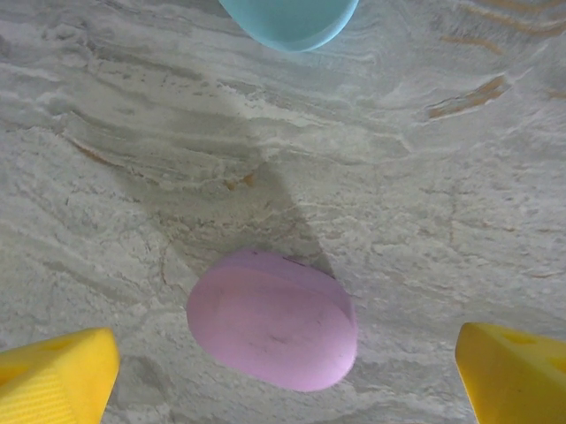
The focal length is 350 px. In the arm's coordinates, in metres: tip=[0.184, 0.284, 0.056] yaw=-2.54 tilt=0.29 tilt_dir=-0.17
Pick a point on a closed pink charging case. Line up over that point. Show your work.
Closed pink charging case: pixel (272, 320)
Spot straight below the gripper: (298, 311)
Error right in the image ~ -0.009 m
Error up in the image ~ -0.004 m
Image right, in the arm's axes = (cos(yaw), sin(yaw)) = (cos(-2.54), sin(-2.54)) = (-0.824, -0.566)
Image up, in the arm's axes = (-sin(yaw), cos(yaw)) = (0.566, -0.824)
Move = error right * image right + error up * image up = -0.009 * (-0.824, -0.566) + (-0.004) * (0.566, -0.824) = (0.005, 0.008) m
Goal = tip + move = (0.184, 0.284) + (0.005, 0.008) = (0.189, 0.292) m
Distance to move = sqrt(0.005**2 + 0.008**2) = 0.009 m
Already lined up (within 0.02 m)? 0.009 < 0.02, so yes
